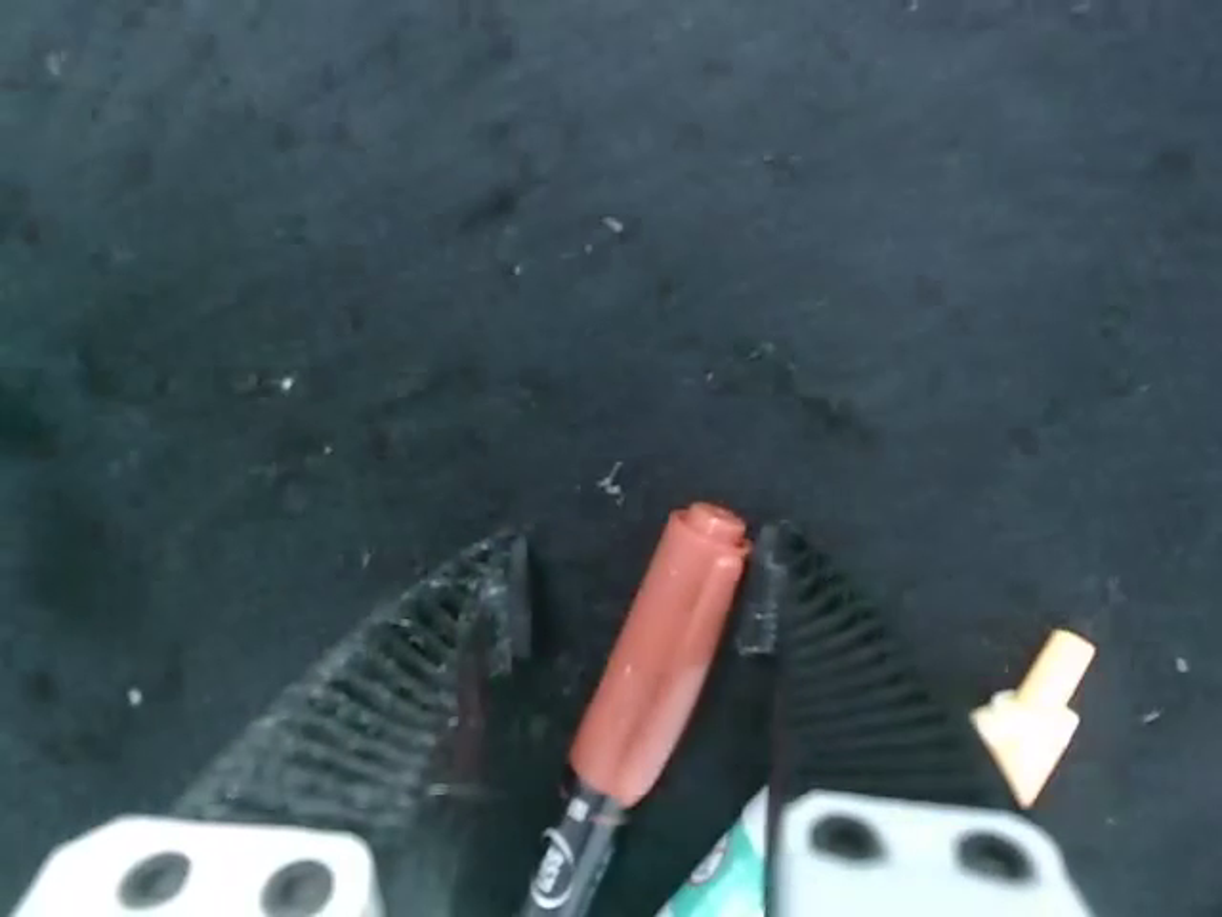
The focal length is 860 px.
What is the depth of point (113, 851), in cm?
7.5
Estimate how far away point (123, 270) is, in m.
0.114
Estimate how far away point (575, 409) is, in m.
0.118
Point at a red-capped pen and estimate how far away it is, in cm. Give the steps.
Position in the image: (659, 652)
Opposite edges: (592, 698), (679, 737)
Apparent span = sqrt((679 - 592)**2 + (737 - 698)**2) = 95 px
Real span ~ 1.4 cm
Distance from the camera = focal length * real span / apparent span = 860 * 1.4 / 95 = 12.7 cm
